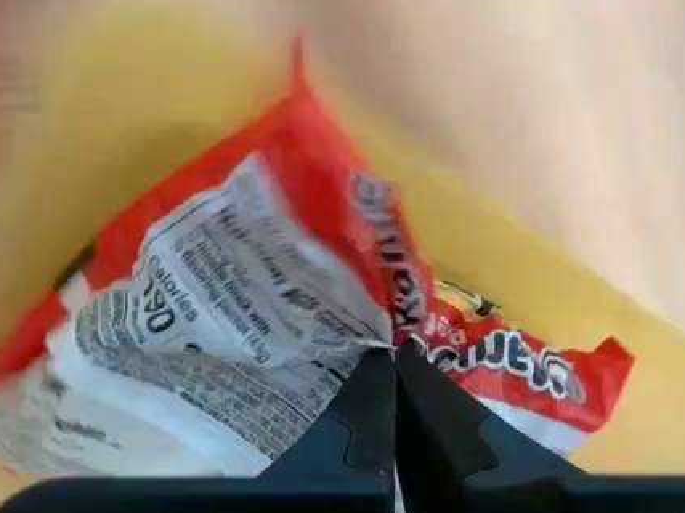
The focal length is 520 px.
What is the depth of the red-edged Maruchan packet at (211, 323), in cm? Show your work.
Real span ≈ 10.5 cm
Opposite edges: (43, 473), (375, 178)
Span in pixels = √((375 − 43)² + (473 − 178)²) = 444 px
Depth = focal length × real span ÷ span in pixels = 520 × 10.5 ÷ 444 = 12.3 cm
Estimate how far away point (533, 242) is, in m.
0.18
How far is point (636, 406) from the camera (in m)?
0.20
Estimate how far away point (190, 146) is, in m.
0.14
